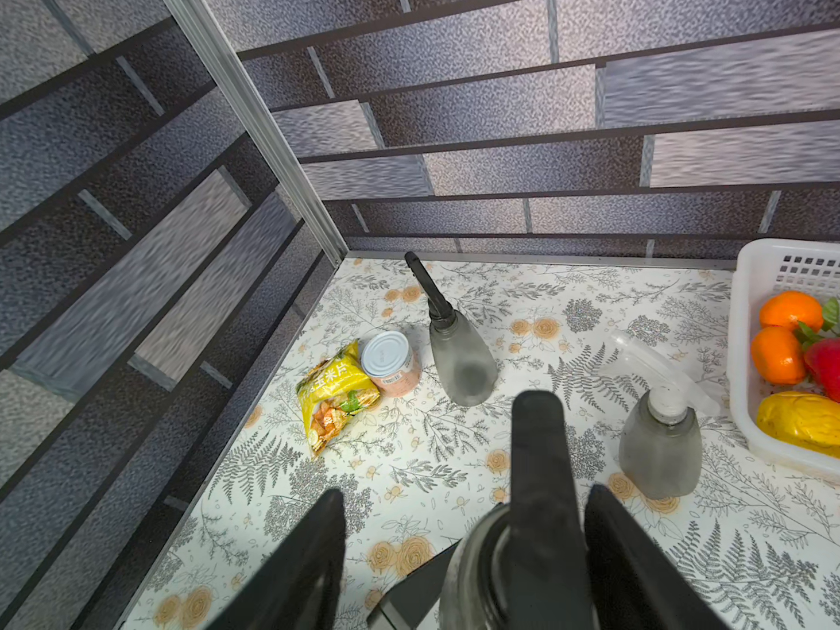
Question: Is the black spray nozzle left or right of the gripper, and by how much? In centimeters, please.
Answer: left 2.5 cm

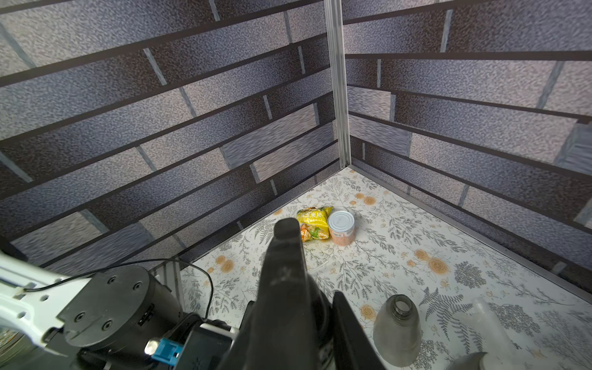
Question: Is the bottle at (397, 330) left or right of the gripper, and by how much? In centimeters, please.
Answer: right 15.4 cm

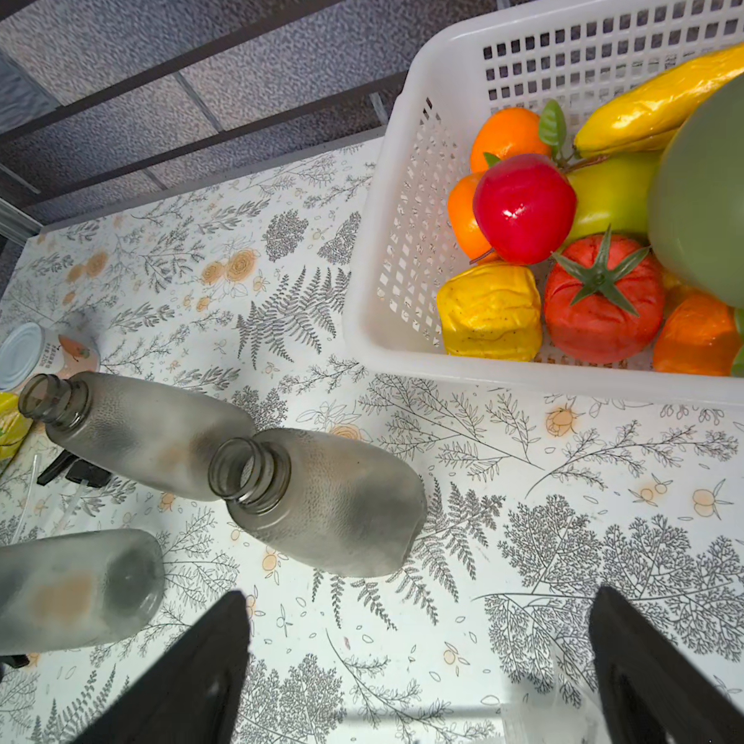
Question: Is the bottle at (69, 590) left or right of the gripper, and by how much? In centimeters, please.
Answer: left 24.8 cm

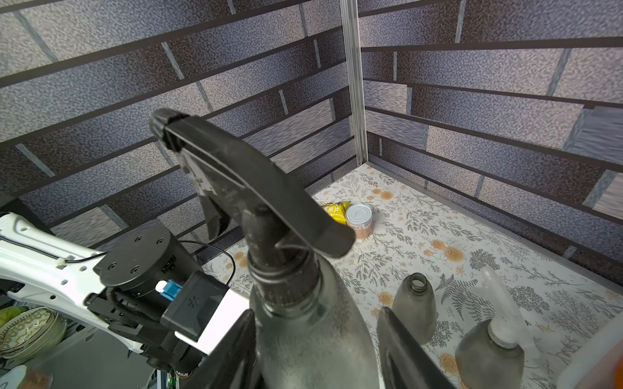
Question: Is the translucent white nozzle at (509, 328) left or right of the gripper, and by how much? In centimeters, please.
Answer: right 23.7 cm

